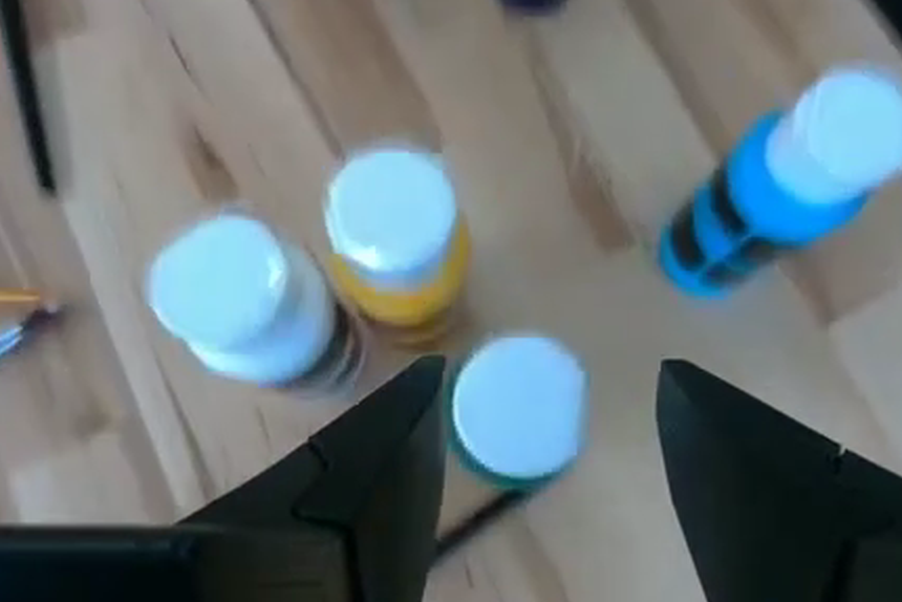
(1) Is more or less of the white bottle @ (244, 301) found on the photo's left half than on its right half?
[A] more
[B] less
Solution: A
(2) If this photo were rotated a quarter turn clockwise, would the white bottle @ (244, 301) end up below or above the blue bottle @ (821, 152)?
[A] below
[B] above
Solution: B
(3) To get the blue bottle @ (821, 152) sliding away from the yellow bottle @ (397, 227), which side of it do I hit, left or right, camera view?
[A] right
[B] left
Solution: B
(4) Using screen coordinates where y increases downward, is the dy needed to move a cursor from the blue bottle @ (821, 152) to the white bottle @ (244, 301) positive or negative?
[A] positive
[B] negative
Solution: A
